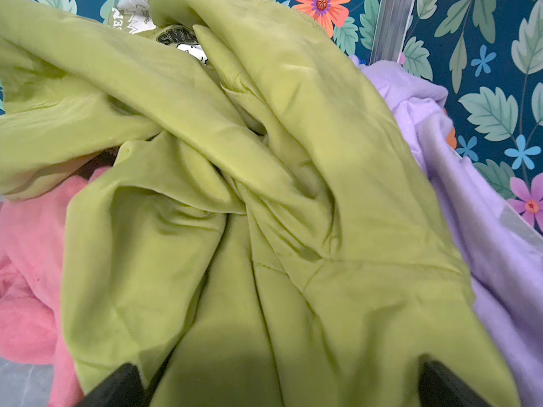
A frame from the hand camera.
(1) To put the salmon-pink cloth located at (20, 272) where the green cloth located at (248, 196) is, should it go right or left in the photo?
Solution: right
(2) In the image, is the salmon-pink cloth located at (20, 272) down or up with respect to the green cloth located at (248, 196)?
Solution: down
